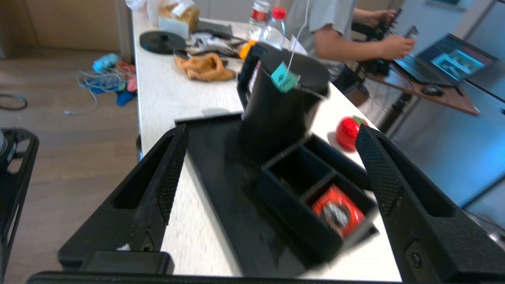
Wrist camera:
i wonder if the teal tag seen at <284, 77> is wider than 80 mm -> Nope
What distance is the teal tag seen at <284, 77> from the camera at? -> Somewhere near 370 mm.
